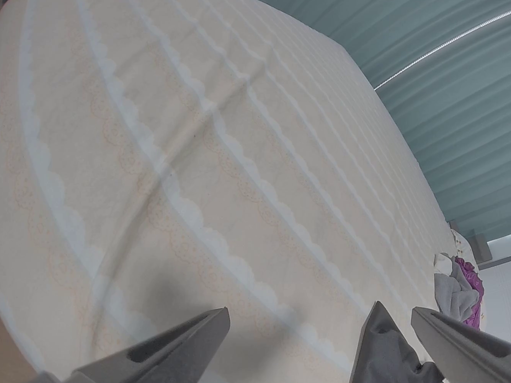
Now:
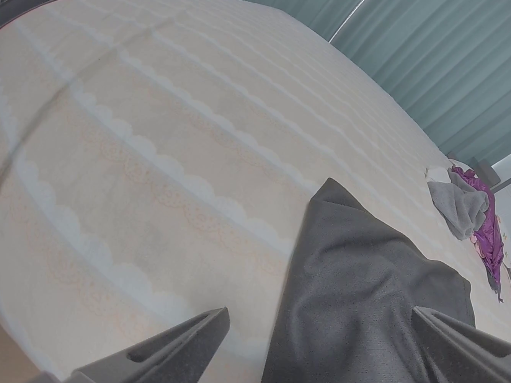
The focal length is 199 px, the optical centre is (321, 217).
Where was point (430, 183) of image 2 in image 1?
[436, 275]
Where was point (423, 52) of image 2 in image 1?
[457, 124]
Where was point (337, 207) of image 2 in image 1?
[384, 335]
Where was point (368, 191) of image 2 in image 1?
[397, 303]
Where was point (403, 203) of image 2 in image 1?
[415, 305]
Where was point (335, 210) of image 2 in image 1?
[383, 338]
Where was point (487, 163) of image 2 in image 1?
[483, 238]
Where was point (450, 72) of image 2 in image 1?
[476, 149]
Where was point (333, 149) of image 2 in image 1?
[382, 263]
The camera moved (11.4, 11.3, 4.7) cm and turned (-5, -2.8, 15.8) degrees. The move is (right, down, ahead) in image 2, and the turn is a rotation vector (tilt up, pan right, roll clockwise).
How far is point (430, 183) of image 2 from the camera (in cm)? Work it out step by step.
Same point in image 1: (436, 275)
Lens distortion: too large to triangulate
Estimated depth ≈ 47.6 cm
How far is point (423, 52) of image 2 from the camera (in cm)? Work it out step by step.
Same point in image 1: (457, 124)
Lens distortion: too large to triangulate
Estimated depth ≈ 104.4 cm
